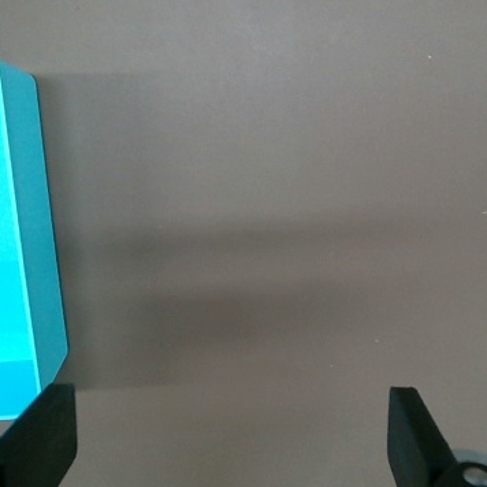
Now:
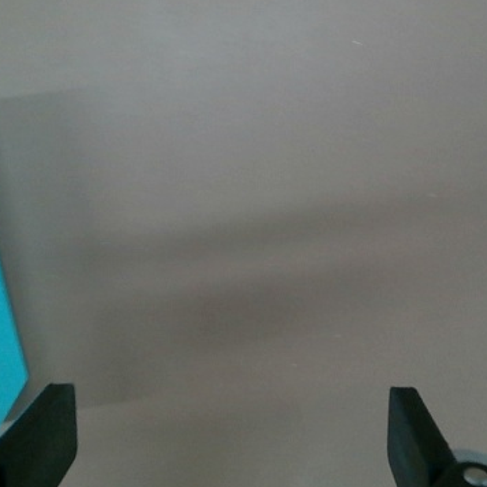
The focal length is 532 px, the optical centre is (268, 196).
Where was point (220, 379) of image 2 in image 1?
[257, 373]
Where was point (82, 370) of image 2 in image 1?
[119, 349]
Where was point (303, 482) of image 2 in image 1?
[324, 482]
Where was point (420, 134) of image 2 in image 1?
[480, 152]
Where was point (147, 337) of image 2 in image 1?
[189, 323]
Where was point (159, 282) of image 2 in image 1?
[208, 271]
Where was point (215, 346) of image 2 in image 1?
[255, 340]
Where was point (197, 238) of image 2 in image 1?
[251, 231]
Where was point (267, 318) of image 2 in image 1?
[310, 317]
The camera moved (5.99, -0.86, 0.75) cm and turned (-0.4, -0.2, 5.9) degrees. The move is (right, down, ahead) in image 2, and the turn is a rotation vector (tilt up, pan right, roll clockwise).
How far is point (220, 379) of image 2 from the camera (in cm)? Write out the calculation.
Same point in image 1: (257, 373)
Lens distortion: small
Without the rotation = (257, 373) rotated by (0.4, 0.2, -5.9) degrees = (277, 369)
Parallax in x = 277 - 220 = 57 px
Pixels from centre = 277 - 268 = 9 px
Depth = (focal length * move right - pixels from centre * move ahead) / parallax = (532 * 5.99 - 9 * 0.75) / 57 = (3186.68 - 6.75) / 57 = 3179.93 / 57 = 55.8 cm
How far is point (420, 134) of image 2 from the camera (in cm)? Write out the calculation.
Same point in image 1: (480, 152)
Lens distortion: small
Without the rotation = (480, 152) rotated by (0.4, 0.2, -5.9) degrees = (476, 126)
Parallax in x = 476 - 420 = 56 px
Pixels from centre = 476 - 268 = 208 px
Depth = (focal length * move right - pixels from centre * move ahead) / parallax = (532 * 5.99 - 208 * 0.75) / 56 = (3186.68 - 156) / 56 = 3030.68 / 56 = 54.1 cm
